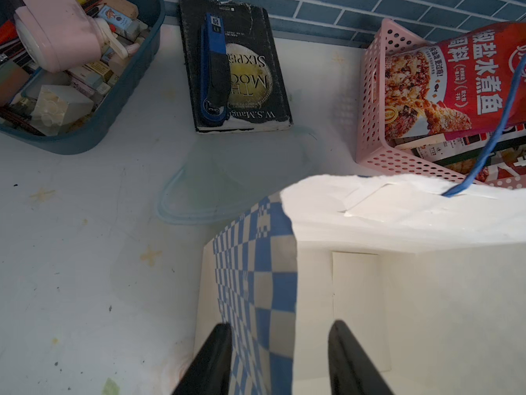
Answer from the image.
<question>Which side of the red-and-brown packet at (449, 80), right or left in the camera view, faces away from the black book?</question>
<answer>right</answer>
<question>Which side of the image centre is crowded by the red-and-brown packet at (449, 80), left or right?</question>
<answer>right</answer>
